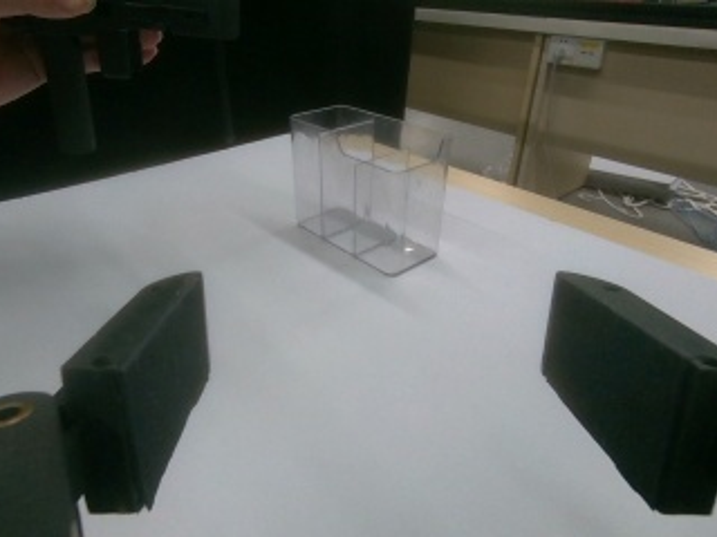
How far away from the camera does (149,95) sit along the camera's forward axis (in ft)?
3.047

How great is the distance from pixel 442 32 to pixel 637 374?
1.960 m

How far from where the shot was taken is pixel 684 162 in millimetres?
1461

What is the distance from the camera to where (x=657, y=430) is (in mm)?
75

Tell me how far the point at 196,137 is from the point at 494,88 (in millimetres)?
1168

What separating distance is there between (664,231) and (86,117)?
206.1 cm

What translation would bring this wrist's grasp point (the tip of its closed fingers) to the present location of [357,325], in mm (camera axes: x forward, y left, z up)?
(218, 4, -32)

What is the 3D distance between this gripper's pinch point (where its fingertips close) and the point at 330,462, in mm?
156

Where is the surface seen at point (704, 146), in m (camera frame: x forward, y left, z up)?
(1.406, -0.962, 0.341)

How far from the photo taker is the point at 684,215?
2.008 m

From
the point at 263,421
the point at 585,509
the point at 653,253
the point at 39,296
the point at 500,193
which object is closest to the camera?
the point at 585,509

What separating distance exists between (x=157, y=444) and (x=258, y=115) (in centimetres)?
112.7

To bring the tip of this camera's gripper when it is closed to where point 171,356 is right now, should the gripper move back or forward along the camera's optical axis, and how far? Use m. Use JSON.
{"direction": "back", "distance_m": 0.034}

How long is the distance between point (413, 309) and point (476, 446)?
0.383ft

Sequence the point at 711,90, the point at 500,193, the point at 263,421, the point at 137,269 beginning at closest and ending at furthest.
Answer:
1. the point at 263,421
2. the point at 137,269
3. the point at 500,193
4. the point at 711,90

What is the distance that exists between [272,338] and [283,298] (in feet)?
0.150

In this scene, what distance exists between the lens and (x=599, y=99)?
154.8cm

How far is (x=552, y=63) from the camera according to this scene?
1597 millimetres

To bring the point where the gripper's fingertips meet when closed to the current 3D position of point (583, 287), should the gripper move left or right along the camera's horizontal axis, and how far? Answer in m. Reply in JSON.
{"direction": "right", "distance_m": 0.040}

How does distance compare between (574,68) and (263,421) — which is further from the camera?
(574,68)

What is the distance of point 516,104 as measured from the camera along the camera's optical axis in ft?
5.671

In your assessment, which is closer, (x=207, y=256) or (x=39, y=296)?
(x=39, y=296)

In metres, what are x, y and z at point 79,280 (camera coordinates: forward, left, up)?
(0.363, 0.216, -0.010)

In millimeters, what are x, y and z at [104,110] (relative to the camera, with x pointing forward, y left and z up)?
(888, 480, 298)

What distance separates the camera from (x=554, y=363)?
0.104 m

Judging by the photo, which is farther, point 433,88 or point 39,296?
point 433,88

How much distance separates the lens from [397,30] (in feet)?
4.257
